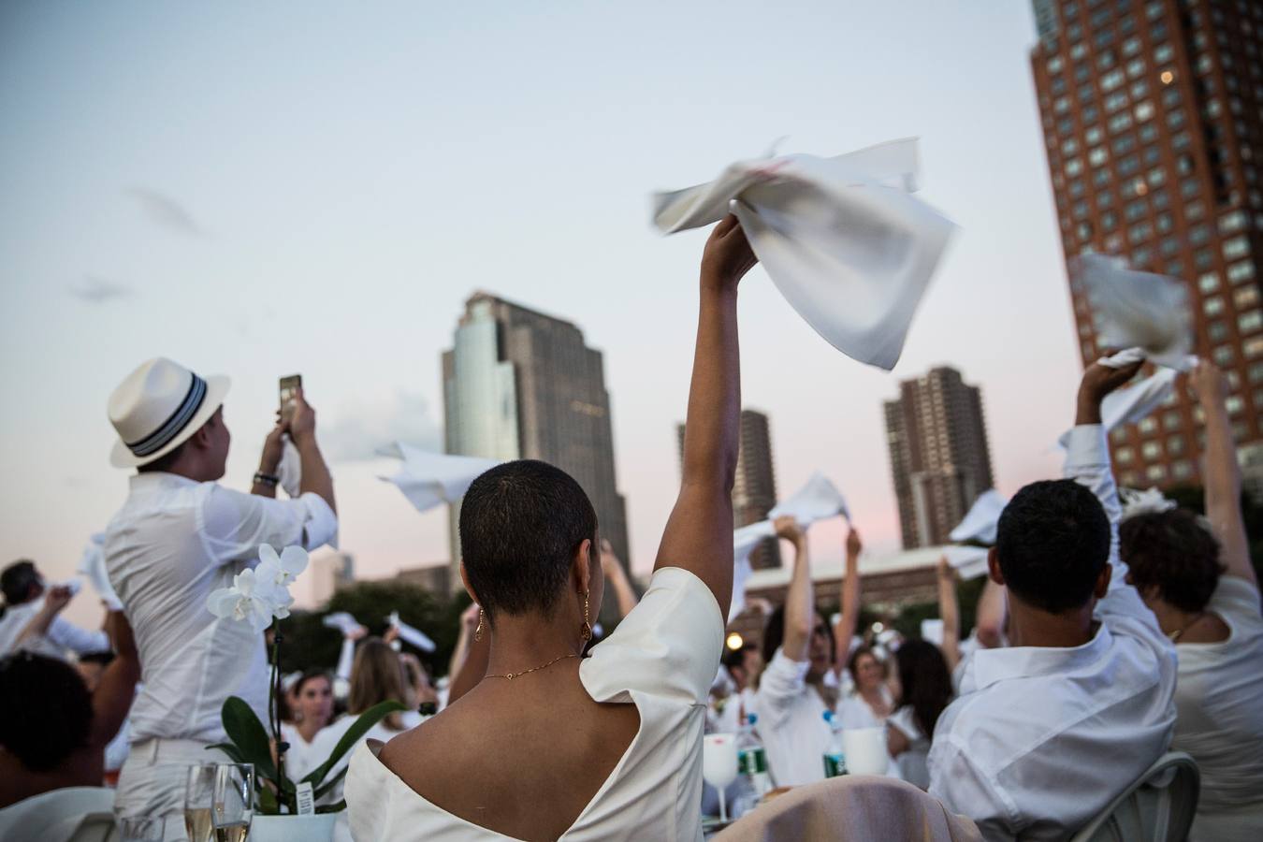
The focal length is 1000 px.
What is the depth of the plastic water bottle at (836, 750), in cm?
406.2
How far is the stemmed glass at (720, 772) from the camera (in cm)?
403.5
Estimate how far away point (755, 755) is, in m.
4.402
